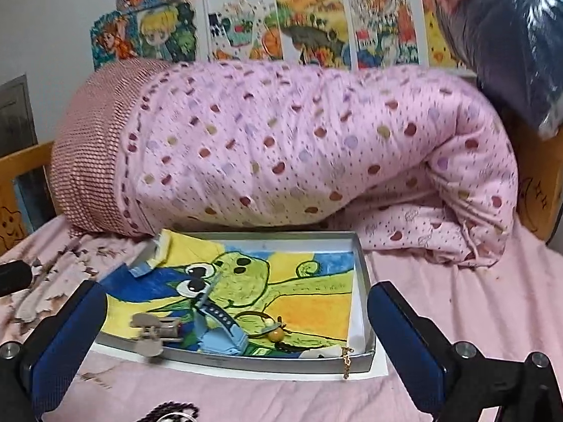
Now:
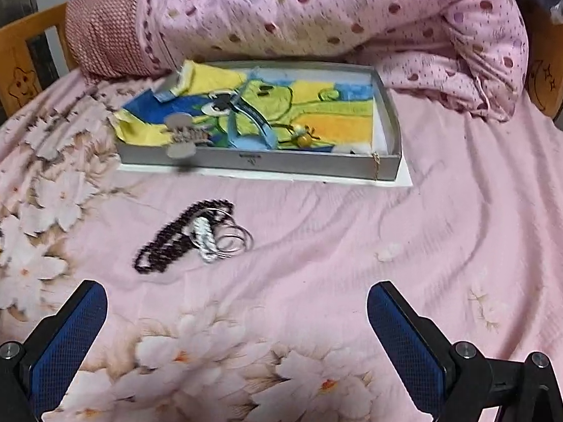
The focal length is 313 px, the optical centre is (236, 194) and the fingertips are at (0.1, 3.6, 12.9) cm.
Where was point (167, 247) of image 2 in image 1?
out of view
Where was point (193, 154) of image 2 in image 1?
[160, 353]
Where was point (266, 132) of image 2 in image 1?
[233, 333]
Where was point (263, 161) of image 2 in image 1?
[230, 363]
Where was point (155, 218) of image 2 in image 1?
[122, 413]
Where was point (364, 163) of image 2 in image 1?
[334, 365]
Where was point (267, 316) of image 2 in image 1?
out of view
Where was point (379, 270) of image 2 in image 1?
out of view
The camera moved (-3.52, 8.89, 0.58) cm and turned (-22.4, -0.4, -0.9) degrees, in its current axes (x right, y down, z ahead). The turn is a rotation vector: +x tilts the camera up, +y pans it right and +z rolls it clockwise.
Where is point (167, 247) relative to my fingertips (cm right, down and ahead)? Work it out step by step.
Same point in image 1: out of view, so can't triangulate
Depth ~ 28.2 cm
Right of the camera ~ -6.4 cm
Down from the camera ~ 4.9 cm
From the fingertips = (right, down, depth) - fingertips = (-6.4, 4.9, 28.2) - (0.1, 3.6, 12.9) = (-6.5, 1.3, 15.3) cm
Between the fingers? no
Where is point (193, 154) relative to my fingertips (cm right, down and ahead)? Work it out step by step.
Same point in image 1: (160, 353)
Lens distortion: too large to triangulate
Depth ~ 34.0 cm
Right of the camera ~ -4.7 cm
Down from the camera ~ -4.5 cm
From the fingertips = (right, down, depth) - fingertips = (-4.7, -4.5, 34.0) - (0.1, 3.6, 12.9) = (-4.8, -8.1, 21.1) cm
Between the fingers? no
